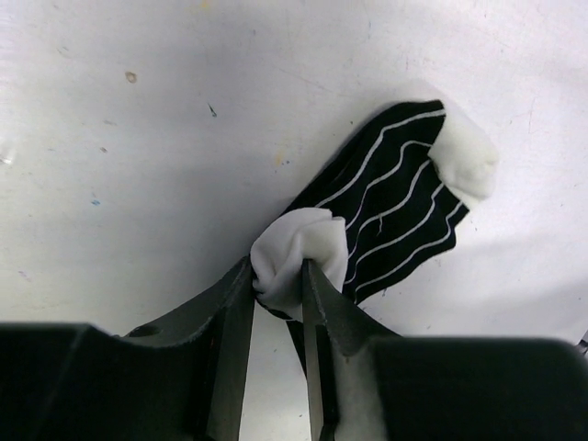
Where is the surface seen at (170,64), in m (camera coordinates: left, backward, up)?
(0.036, -0.106, 0.047)

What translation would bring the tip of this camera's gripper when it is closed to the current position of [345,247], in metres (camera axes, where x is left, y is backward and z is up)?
(-0.027, 0.008, 0.008)

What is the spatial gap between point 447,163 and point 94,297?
157 millimetres

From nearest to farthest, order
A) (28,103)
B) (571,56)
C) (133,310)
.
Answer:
(28,103)
(133,310)
(571,56)

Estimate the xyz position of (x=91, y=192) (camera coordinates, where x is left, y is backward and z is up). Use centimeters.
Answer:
(6.3, -11.1, 0.9)

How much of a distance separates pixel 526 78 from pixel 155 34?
0.617 ft

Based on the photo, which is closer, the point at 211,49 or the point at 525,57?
the point at 211,49

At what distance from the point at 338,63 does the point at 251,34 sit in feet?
0.118

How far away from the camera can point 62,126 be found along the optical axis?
100mm

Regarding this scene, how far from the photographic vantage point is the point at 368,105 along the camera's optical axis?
0.148m

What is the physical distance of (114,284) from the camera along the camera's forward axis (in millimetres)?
128

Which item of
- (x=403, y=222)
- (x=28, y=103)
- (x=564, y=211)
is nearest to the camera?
(x=28, y=103)

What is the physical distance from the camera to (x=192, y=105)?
114 millimetres

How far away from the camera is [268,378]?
197mm

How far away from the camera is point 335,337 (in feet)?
0.230

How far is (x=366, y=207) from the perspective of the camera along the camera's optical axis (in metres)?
0.157

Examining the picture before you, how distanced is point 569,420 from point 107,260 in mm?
128

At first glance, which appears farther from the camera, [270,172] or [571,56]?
[571,56]

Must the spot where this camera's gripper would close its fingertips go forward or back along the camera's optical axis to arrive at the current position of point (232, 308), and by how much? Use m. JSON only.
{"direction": "back", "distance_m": 0.054}

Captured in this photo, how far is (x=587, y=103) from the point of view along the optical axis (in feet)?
0.757

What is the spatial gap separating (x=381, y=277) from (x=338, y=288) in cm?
4.0

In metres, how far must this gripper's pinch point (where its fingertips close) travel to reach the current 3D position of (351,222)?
0.035

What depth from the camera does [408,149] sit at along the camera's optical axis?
15.6 cm

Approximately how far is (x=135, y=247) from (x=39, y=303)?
0.035 metres

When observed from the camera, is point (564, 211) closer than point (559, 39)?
No

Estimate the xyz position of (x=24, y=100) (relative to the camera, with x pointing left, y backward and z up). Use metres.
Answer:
(0.070, -0.093, 0.032)

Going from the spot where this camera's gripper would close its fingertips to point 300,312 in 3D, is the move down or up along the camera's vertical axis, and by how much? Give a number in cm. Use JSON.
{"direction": "down", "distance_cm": 2.0}
